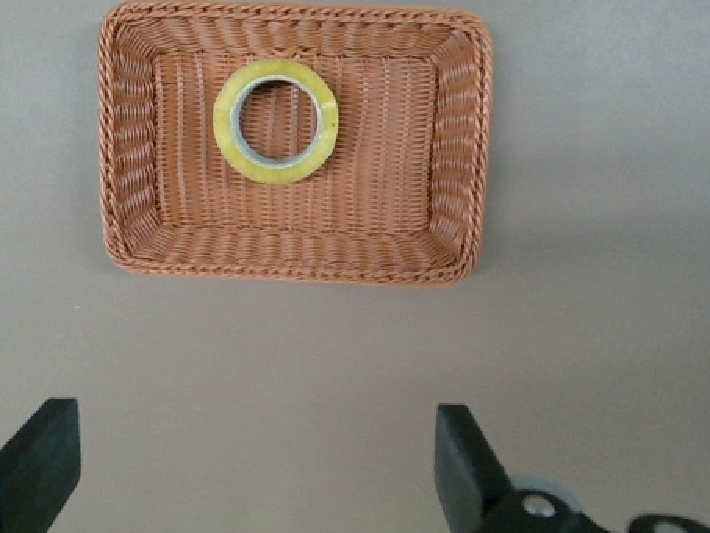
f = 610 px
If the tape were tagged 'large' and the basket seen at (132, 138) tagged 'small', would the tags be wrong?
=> yes
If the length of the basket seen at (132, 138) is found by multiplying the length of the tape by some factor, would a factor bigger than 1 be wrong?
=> no
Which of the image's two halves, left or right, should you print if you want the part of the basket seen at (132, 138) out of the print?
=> right
